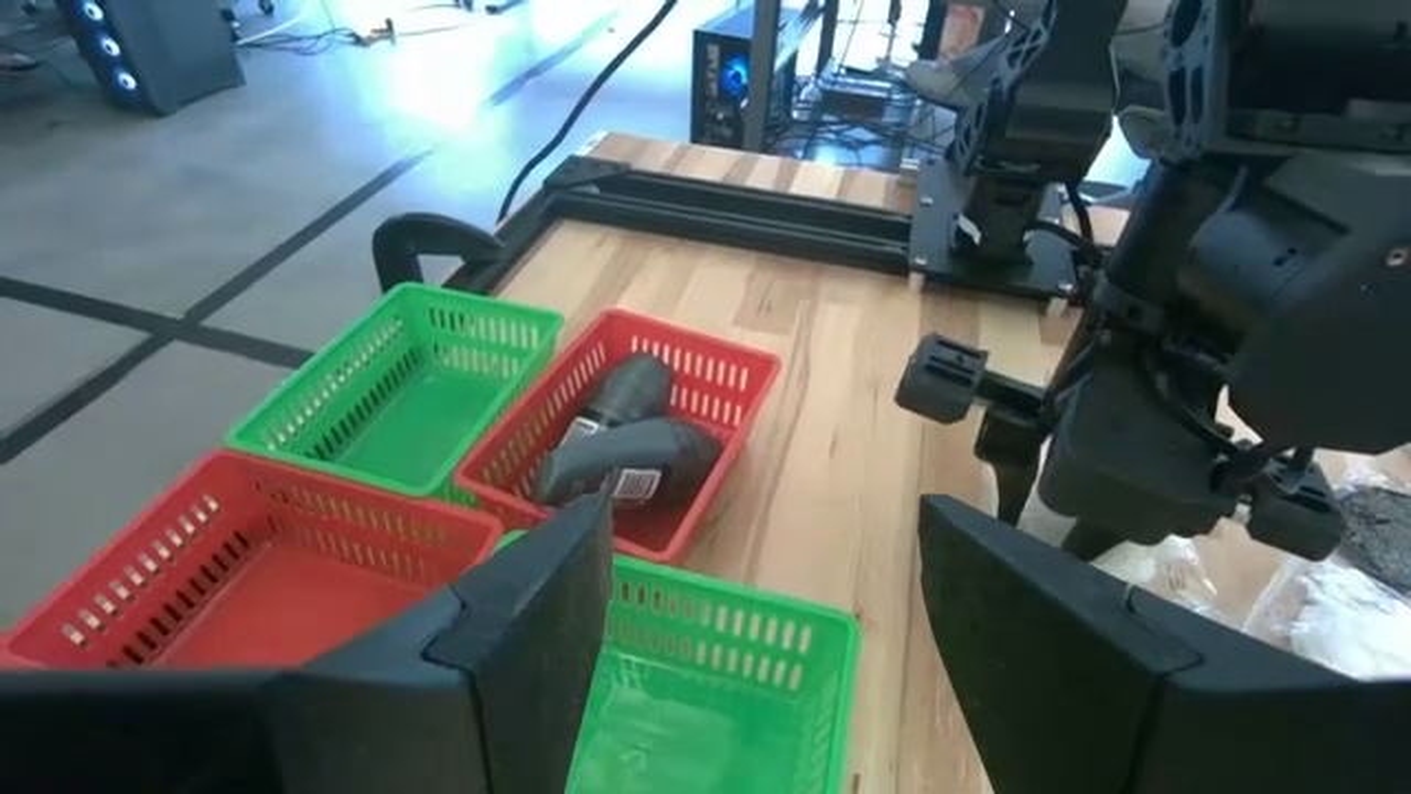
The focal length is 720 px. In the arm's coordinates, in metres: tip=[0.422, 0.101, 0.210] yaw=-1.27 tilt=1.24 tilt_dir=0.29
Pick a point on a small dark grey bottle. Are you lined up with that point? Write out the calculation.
Small dark grey bottle: at (625, 448)
Where the gripper would land if lowered vertically: below the image
Gap right in the image ≈ -0.048 m
Gap up in the image ≈ 0.172 m
Image right, in the arm's axes = (cos(yaw), sin(yaw)) = (cos(-1.27), sin(-1.27)) = (0.296, -0.955)
Image up, in the arm's axes = (-sin(yaw), cos(yaw)) = (0.955, 0.296)
Move = gap right * image right + gap up * image up = -0.048 * (0.296, -0.955) + 0.172 * (0.955, 0.296) = (0.150, 0.097) m
Target = tip + move = (0.422, 0.101) + (0.150, 0.097) = (0.572, 0.198) m
Distance to move = sqrt(0.150^2 + 0.097^2) = 0.179 m
Lined up (within 0.02 m)? 0.179 >= 0.02, so no
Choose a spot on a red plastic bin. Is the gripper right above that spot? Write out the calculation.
Red plastic bin: at (717, 380)
Where the gripper would land if lowered vertically: below the image
Gap right in the image ≈ -0.003 m
Gap up in the image ≈ 0.261 m
Image right, in the arm's axes = (cos(yaw), sin(yaw)) = (cos(-1.27), sin(-1.27)) = (0.296, -0.955)
Image up, in the arm's axes = (-sin(yaw), cos(yaw)) = (0.955, 0.296)
Move = gap right * image right + gap up * image up = -0.003 * (0.296, -0.955) + 0.261 * (0.955, 0.296) = (0.248, 0.080) m
Target = tip + move = (0.422, 0.101) + (0.248, 0.080) = (0.670, 0.181) m
Distance to move = sqrt(0.248^2 + 0.080^2) = 0.261 m
Lined up (within 0.02 m)? 0.261 >= 0.02, so no
